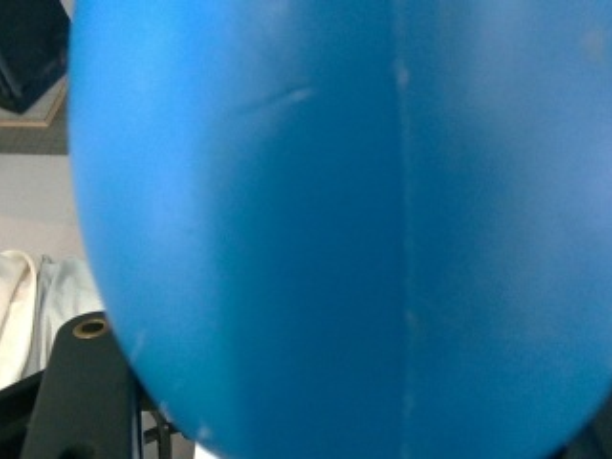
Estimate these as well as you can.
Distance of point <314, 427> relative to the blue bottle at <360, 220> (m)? 0.031 metres.
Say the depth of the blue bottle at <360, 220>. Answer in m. 0.052 metres.
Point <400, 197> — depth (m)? 0.052 metres.
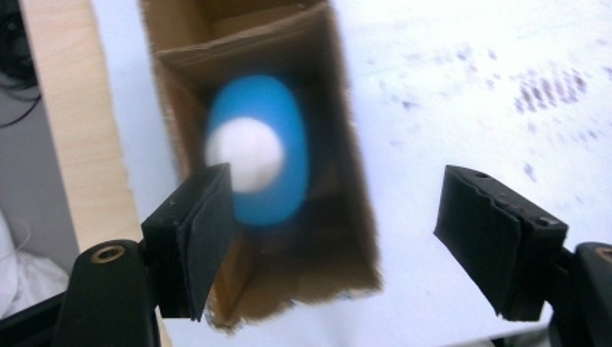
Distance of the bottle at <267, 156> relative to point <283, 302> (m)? 0.096 metres.
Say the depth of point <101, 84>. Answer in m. 0.344 metres.
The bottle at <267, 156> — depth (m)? 0.137 metres.
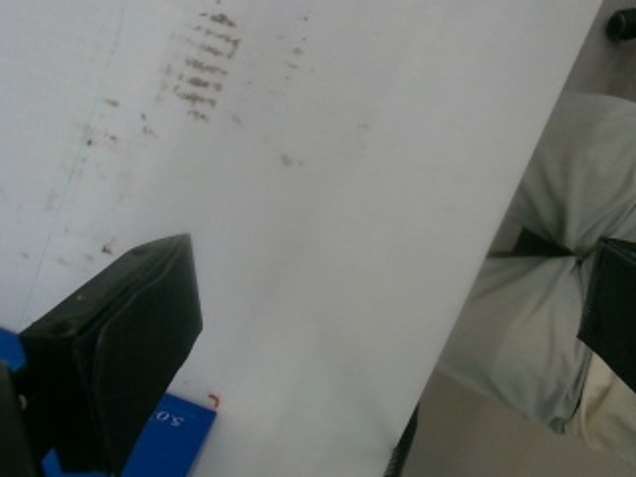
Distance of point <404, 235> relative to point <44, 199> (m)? 0.257 metres.
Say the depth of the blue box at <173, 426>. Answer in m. 0.303 metres.
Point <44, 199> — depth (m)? 0.317 metres.
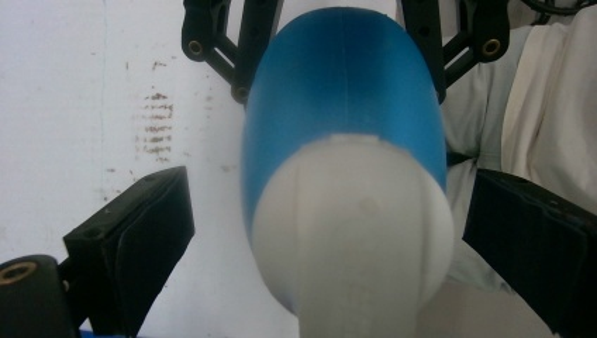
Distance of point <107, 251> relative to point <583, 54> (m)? 0.479 metres.
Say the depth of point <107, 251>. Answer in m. 0.070 metres.
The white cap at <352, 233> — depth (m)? 0.058 metres.
